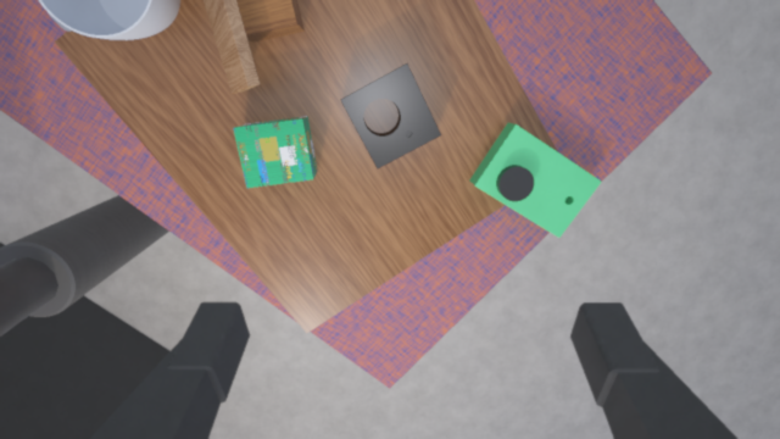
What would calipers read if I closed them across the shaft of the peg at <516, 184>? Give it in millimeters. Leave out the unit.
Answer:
37
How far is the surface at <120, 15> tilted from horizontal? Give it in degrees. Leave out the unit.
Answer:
1
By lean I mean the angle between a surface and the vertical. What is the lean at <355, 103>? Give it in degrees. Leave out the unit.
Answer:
90
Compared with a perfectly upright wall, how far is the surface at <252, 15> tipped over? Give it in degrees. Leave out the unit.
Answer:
90
